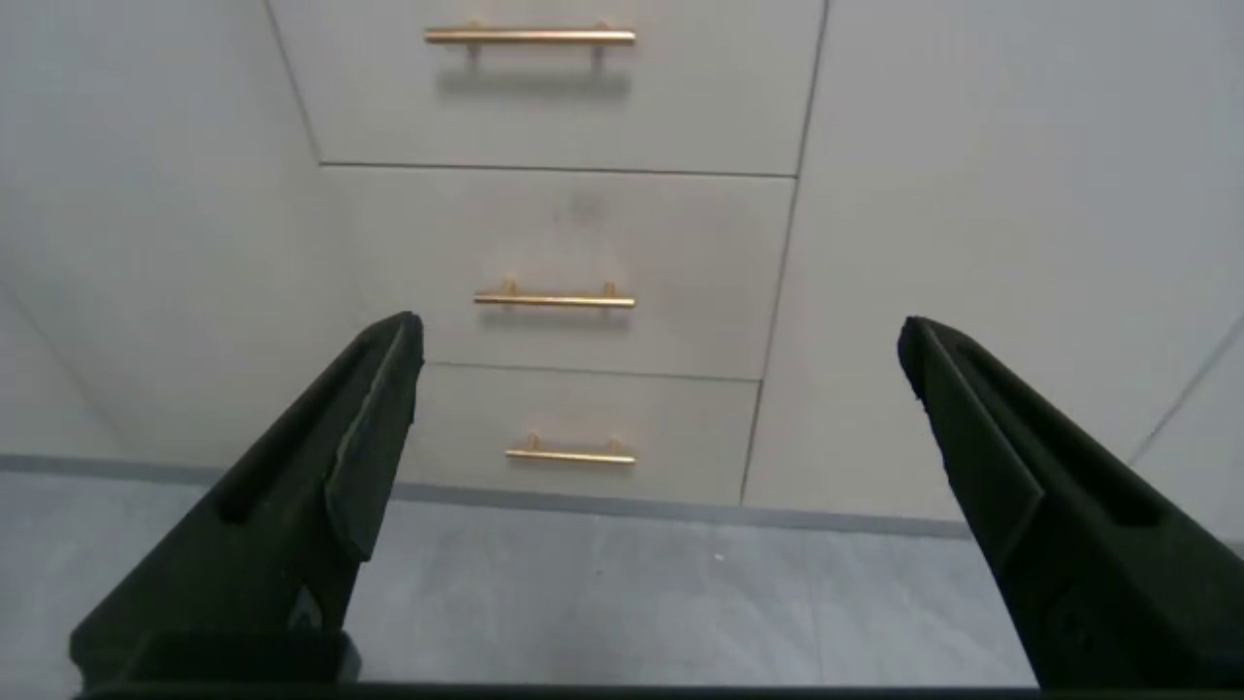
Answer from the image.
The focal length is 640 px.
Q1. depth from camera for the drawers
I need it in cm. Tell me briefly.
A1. 58.1 cm, roughly.

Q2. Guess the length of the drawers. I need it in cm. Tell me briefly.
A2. Roughly 39.9 cm at its longest.

